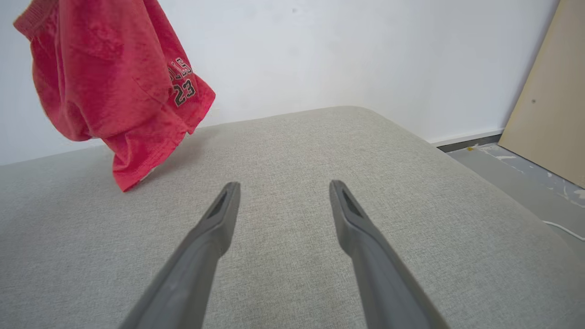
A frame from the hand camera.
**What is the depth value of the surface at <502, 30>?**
About 28.3 inches.

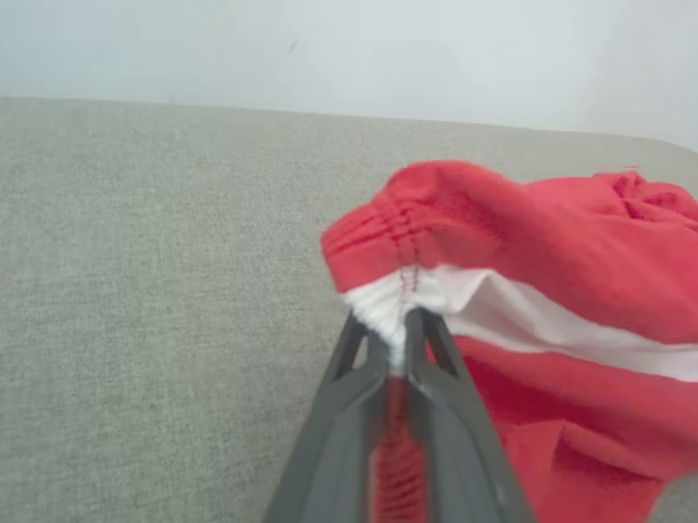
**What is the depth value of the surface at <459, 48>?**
About 23.9 inches.

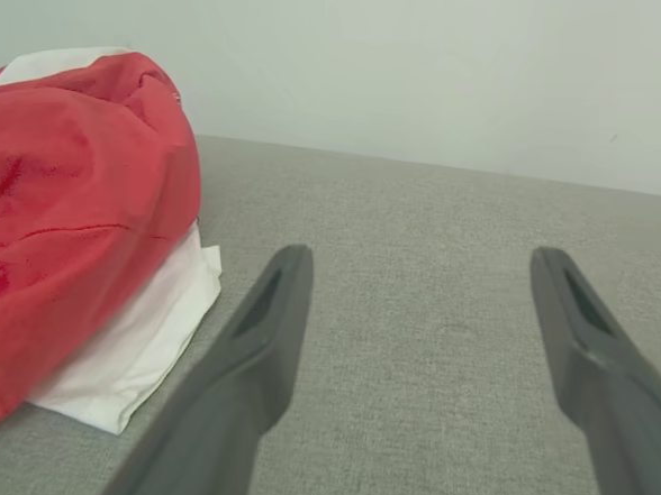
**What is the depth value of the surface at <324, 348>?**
About 10.8 inches.

